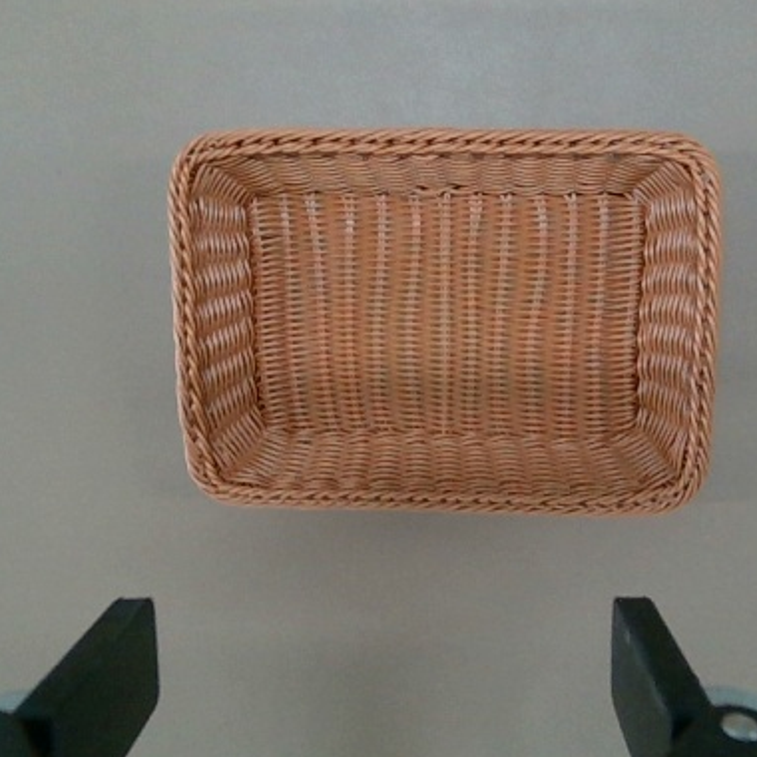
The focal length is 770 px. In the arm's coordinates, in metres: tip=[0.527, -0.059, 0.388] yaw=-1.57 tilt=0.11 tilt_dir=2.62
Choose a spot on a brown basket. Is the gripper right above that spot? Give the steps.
Brown basket: at (453, 319)
Spot straight below the gripper: (450, 309)
Error right in the image ≈ 0.002 m
Error up in the image ≈ -0.008 m
Image right, in the arm's axes = (cos(yaw), sin(yaw)) = (cos(-1.57), sin(-1.57)) = (0.001, -1.000)
Image up, in the arm's axes = (-sin(yaw), cos(yaw)) = (1.000, 0.001)
Move = error right × image right + error up × image up = 0.002 × (0.001, -1.000) + (-0.008) × (1.000, 0.001) = (-0.008, -0.002) m
New position = tip + move = (0.527, -0.059) + (-0.008, -0.002) = (0.519, -0.061) m
Length of the move = √((-0.008)² + (-0.002)²) = 0.008 m
Lined up (within 0.02 m)? 0.008 < 0.02, so yes
